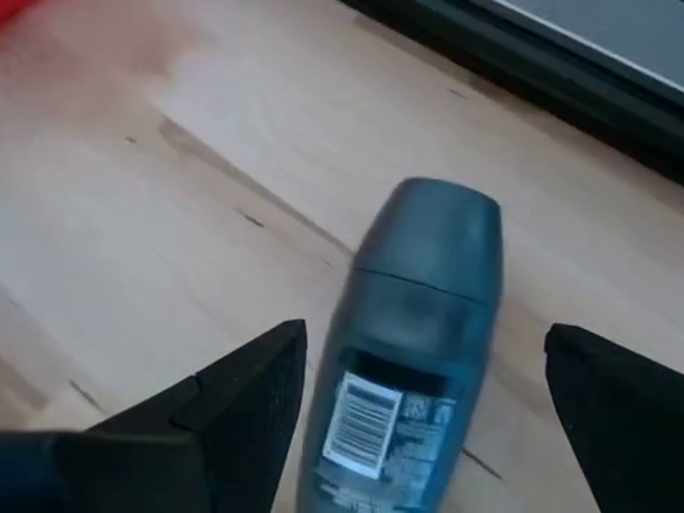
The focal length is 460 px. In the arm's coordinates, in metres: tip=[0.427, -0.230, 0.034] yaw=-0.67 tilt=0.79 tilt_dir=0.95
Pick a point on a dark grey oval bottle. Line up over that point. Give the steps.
Dark grey oval bottle: at (411, 305)
Spot straight below the gripper: (427, 343)
Offset right in the image ≈ -0.003 m
Offset up in the image ≈ 0.009 m
Image right, in the arm's axes = (cos(yaw), sin(yaw)) = (cos(-0.67), sin(-0.67)) = (0.784, -0.621)
Image up, in the arm's axes = (-sin(yaw), cos(yaw)) = (0.621, 0.784)
Move = offset right × image right + offset up × image up = -0.003 × (0.784, -0.621) + 0.009 × (0.621, 0.784) = (0.003, 0.009) m
Target = tip + move = (0.427, -0.230) + (0.003, 0.009) = (0.430, -0.221) m
Distance to move = √(0.003² + 0.009²) = 0.009 m
Lined up before moving (within 0.02 m)? 0.009 < 0.02, so yes
